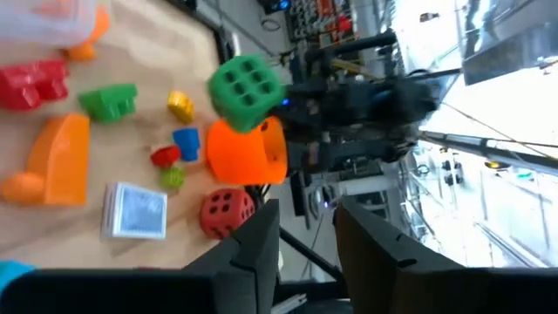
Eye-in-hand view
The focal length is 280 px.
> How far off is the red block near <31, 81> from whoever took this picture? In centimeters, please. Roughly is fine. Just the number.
25
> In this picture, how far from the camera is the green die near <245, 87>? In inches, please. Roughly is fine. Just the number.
14
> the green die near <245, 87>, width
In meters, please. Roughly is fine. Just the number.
0.09
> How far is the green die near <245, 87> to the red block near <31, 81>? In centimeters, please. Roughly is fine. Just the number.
21
